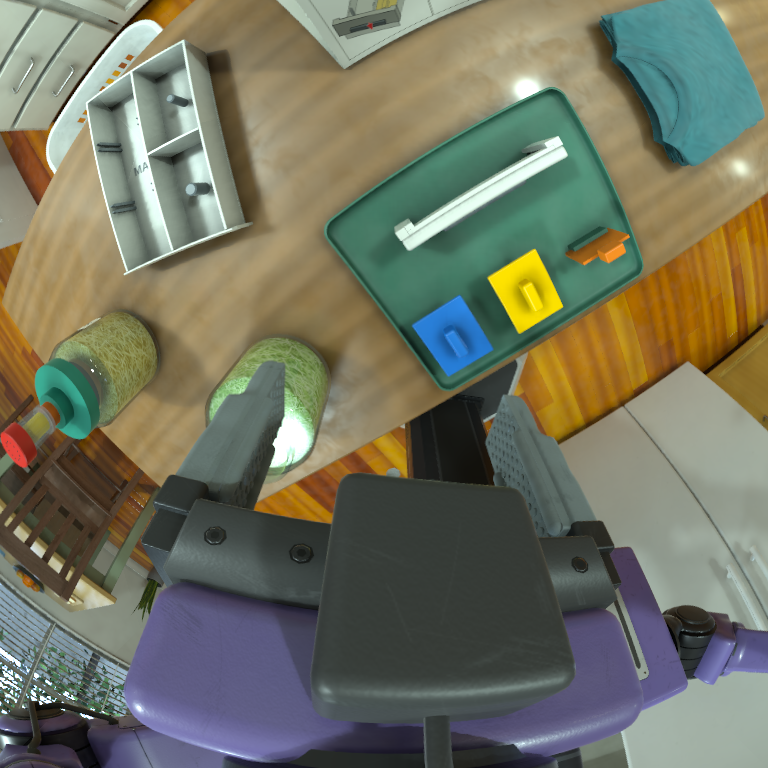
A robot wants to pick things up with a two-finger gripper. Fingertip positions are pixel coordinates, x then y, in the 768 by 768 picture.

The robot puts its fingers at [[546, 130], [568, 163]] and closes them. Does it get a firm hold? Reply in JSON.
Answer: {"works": false, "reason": "off_balance"}

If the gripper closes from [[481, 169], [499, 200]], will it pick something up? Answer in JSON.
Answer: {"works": true}

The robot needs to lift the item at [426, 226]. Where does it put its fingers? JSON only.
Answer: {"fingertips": [[468, 174], [490, 208]]}

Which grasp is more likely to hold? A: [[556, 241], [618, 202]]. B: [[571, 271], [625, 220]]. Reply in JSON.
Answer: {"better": "B", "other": "misses"}

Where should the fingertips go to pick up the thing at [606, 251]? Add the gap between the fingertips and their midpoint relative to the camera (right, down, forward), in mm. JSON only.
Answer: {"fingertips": [[567, 265], [629, 229]], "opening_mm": 89, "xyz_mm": [227, -144, 313]}

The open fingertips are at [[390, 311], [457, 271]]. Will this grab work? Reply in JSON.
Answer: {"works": false, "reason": "misses"}

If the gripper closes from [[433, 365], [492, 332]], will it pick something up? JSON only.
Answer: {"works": true}

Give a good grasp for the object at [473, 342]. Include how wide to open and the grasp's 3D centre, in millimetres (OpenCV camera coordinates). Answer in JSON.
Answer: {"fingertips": [[421, 352], [484, 312]], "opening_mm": 80, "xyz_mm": [72, -54, 374]}

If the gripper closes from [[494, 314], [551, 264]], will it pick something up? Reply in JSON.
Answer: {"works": true}

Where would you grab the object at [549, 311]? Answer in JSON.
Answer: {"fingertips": [[492, 309], [554, 271]]}

